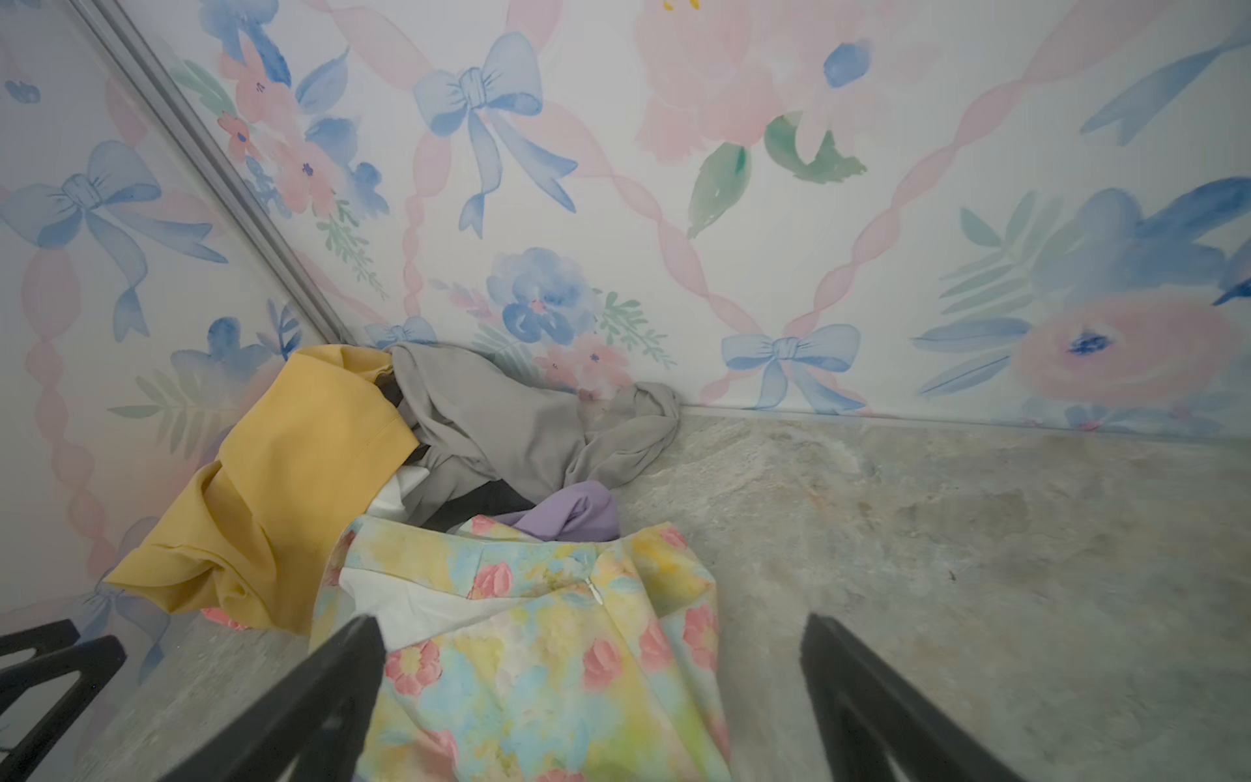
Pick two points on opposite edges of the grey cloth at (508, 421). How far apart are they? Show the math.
True size ≈ 30.8 cm
Edge pixels: (415, 433), (678, 402)
Size in the image = √((678 - 415)² + (433 - 402)²) = 265 px
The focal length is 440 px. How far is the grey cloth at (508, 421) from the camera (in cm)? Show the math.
Distance from the camera = focal length · true size / size in the image = 440 · 30.8 / 265 = 51.1 cm
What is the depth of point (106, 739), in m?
0.45
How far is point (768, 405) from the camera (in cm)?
55.9
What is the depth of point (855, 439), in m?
0.48
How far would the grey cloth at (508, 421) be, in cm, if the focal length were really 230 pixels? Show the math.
Distance from the camera = focal length · true size / size in the image = 230 · 30.8 / 265 = 26.7 cm
